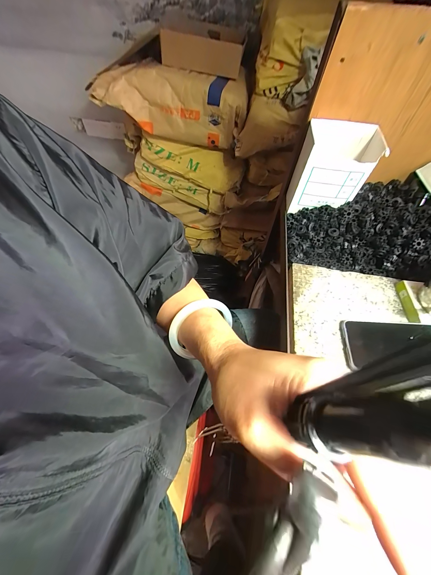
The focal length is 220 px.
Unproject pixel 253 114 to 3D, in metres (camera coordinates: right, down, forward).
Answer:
(0.136, -0.627, 0.807)

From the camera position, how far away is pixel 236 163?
0.936 metres

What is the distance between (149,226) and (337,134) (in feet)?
1.202

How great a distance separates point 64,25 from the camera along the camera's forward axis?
102.6 centimetres

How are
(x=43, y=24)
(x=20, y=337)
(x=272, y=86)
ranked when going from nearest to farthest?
(x=20, y=337), (x=272, y=86), (x=43, y=24)

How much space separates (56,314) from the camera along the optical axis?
142mm

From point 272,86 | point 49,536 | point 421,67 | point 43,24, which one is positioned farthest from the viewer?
point 43,24

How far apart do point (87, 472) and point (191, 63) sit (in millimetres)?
1097

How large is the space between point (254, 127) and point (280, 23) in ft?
0.810

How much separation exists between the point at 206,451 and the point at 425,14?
4.023 feet

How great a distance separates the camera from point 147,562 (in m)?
0.317

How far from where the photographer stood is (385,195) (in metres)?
0.452

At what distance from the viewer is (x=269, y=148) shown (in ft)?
2.630

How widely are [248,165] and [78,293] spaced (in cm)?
94.4

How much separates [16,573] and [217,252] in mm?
1272

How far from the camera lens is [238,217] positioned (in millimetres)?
1144

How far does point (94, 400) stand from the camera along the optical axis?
0.179m

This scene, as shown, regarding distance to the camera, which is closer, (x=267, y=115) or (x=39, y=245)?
(x=39, y=245)

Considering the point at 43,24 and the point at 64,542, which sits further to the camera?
the point at 43,24

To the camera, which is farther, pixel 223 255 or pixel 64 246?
pixel 223 255

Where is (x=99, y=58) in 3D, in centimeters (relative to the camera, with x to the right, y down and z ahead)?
(-57.2, -113.3, 110.2)

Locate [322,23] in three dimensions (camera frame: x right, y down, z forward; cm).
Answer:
(32.2, -79.6, 67.3)

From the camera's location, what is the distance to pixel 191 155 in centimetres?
94.1
